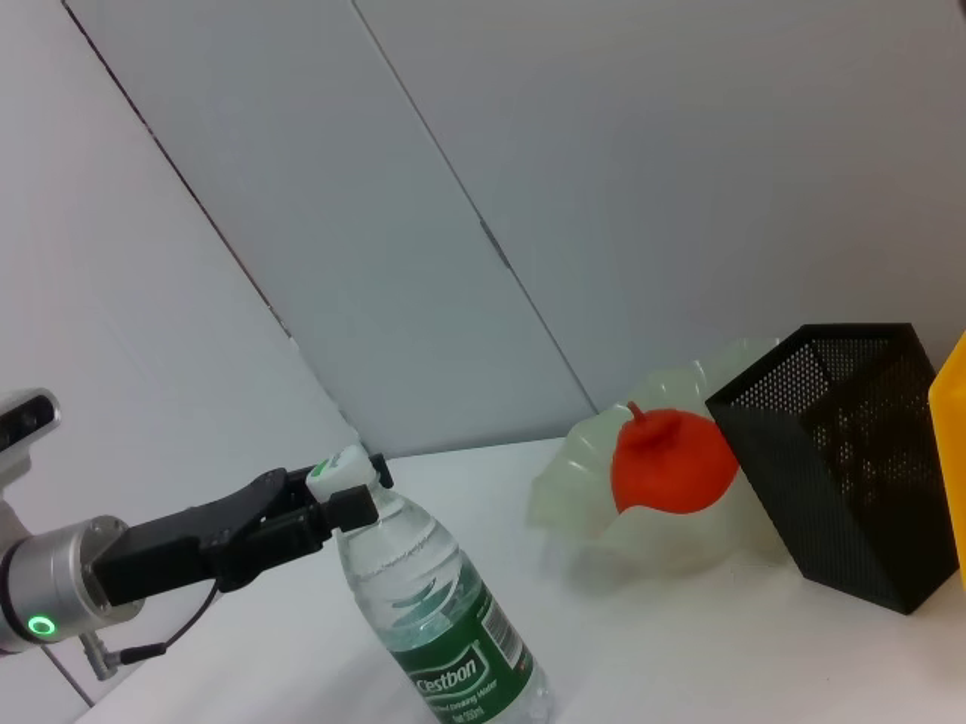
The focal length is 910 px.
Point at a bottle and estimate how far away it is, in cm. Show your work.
Position in the image: (424, 599)
Edges: (374, 631), (473, 565)
Span in the image = √((473 - 374)² + (631 - 565)²) = 119 px
Actual span ≈ 5.9 cm
Distance = focal length · actual span / span in the image = 910 · 5.9 / 119 = 45.1 cm
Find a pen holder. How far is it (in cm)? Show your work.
Position in the image: (826, 426)
Edges: (791, 334), (934, 588)
Span in the image = √((934 - 791)² + (588 - 334)²) = 291 px
Actual span ≈ 13.3 cm
Distance = focal length · actual span / span in the image = 910 · 13.3 / 291 = 41.6 cm
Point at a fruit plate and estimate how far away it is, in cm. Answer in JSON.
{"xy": [571, 498], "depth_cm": 61.6}
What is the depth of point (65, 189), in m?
0.95
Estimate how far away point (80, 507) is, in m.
0.92
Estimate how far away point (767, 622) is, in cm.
45.5
